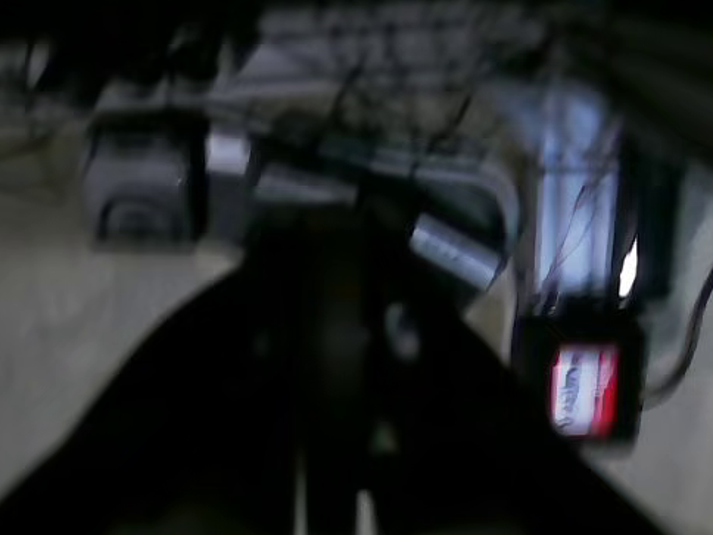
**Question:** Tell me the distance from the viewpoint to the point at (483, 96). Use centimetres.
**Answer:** 56.8 cm.

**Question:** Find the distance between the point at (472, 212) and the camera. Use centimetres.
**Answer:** 60.1 cm.

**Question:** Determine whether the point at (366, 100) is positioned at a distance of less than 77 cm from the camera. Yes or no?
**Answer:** Yes.

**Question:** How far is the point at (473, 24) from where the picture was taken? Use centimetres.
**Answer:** 54.9 cm.

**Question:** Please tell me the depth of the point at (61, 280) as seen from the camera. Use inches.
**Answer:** 26.6 in.

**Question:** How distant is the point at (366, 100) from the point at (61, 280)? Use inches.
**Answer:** 12.1 in.

